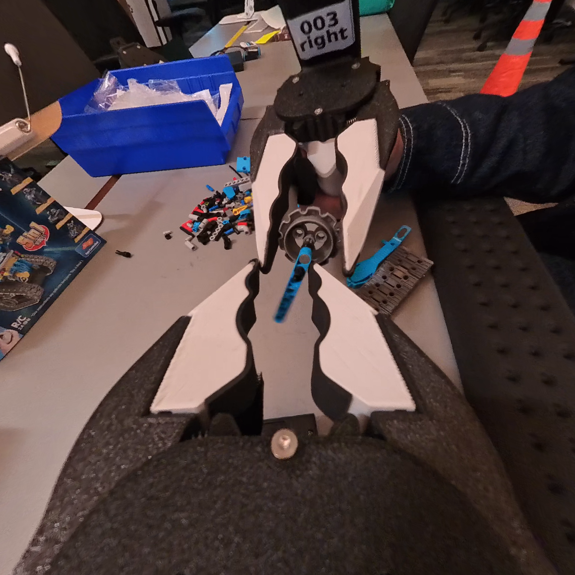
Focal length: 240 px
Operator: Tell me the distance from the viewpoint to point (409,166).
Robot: 26.4 centimetres
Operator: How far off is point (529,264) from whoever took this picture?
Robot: 23.4 centimetres
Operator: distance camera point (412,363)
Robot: 7.4 centimetres
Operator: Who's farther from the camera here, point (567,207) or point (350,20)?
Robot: point (567,207)
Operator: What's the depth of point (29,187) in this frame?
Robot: 27.4 centimetres
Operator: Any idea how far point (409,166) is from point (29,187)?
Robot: 42.7 centimetres
